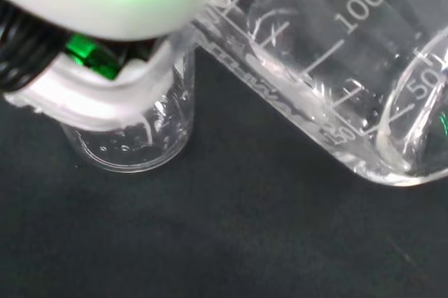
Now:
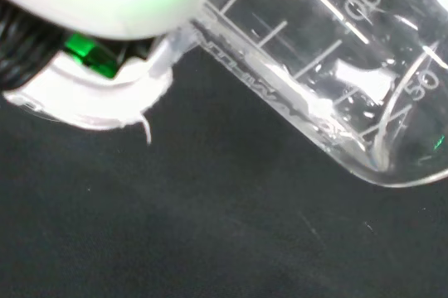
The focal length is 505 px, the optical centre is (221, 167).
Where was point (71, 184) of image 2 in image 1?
[141, 227]
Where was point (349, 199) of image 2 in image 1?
[447, 219]
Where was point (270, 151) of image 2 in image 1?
[344, 175]
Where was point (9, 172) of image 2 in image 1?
[84, 222]
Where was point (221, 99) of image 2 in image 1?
[285, 131]
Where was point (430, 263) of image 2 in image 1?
out of view
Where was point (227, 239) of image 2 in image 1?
[305, 272]
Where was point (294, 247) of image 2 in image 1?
[385, 276]
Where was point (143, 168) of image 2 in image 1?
[209, 206]
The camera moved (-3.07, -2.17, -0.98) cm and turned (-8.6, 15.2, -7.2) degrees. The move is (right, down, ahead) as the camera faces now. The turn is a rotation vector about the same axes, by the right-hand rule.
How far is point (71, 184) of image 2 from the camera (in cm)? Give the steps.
Same point in image 1: (141, 227)
Lens distortion: small
Without the rotation = (141, 227) rotated by (8.6, -15.2, 7.2) degrees = (-8, 132)
Parallax in x = -8 - 71 = -79 px
Pixels from centre = -8 - 221 = -229 px
Depth = (focal length * move right - pixels from centre * move ahead) / parallax = (505 * (-3.07) - (-229) * (-0.98)) / (-79) = (-1550.35 - 224.42) / (-79) = -1774.77 / (-79) = 22.5 cm
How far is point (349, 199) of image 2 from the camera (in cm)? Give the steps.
Same point in image 1: (447, 219)
Lens distortion: small
Without the rotation = (447, 219) rotated by (8.6, -15.2, 7.2) degrees = (296, 159)
Parallax in x = 296 - 349 = -53 px
Pixels from centre = 296 - 221 = 75 px
Depth = (focal length * move right - pixels from centre * move ahead) / parallax = (505 * (-3.07) - 75 * (-0.98)) / (-53) = (-1550.35 - (-73.5)) / (-53) = -1476.85 / (-53) = 27.9 cm
